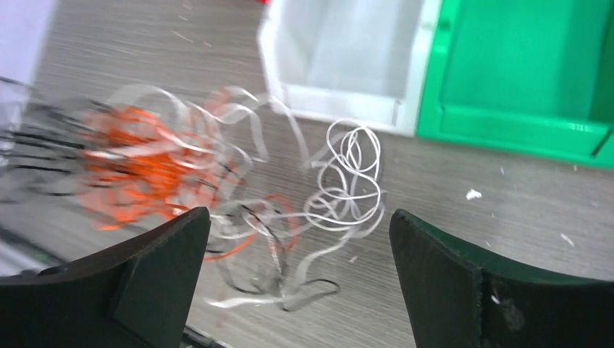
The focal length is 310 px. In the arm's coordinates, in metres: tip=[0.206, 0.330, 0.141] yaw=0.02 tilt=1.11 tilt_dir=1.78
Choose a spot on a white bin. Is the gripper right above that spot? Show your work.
White bin: at (346, 47)
Where the gripper would land: (352, 227)
Offset right in the image ≈ 0.001 m
Offset up in the image ≈ 0.165 m
Image right, in the arm's axes = (cos(yaw), sin(yaw)) = (cos(0.02), sin(0.02)) = (1.000, 0.020)
Image up, in the arm's axes = (-sin(yaw), cos(yaw)) = (-0.020, 1.000)
Move = offset right × image right + offset up × image up = 0.001 × (1.000, 0.020) + 0.165 × (-0.020, 1.000) = (-0.002, 0.165) m
Target = tip + move = (0.206, 0.330) + (-0.002, 0.165) = (0.204, 0.495) m
Length of the move = √((-0.002)² + 0.165²) = 0.165 m
Lined up (within 0.02 m)? 0.165 ≥ 0.02, so no
